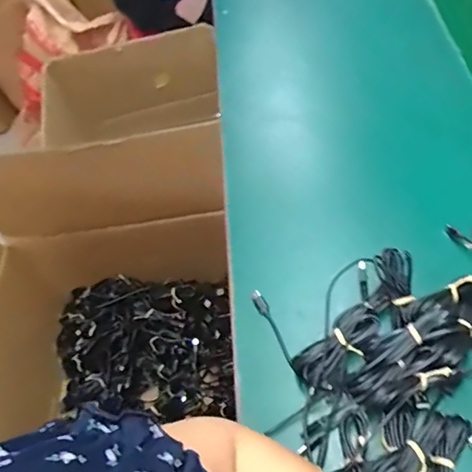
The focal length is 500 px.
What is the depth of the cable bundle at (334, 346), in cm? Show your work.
Endpoints: (303, 382), (378, 316)
Actual size ≈ 9.2 cm
Size in pixels = √((378 - 303)² + (382 - 316)²) = 100 px
Depth = focal length · actual size / size in pixels = 500 · 9.2 / 100 = 46.0 cm
